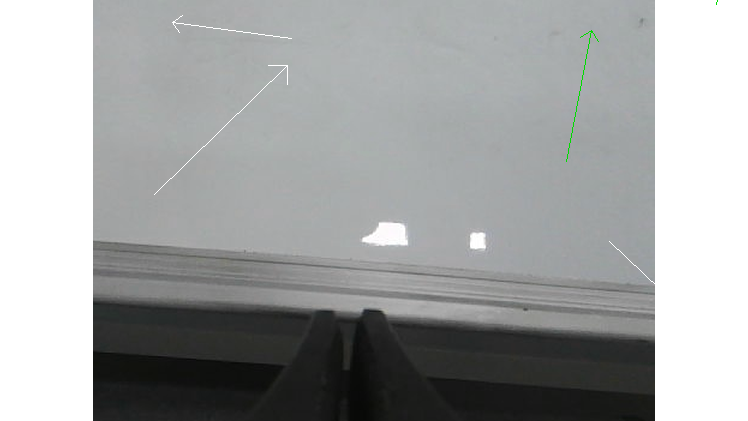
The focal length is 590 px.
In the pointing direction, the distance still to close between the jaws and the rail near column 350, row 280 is 2.9 inches.
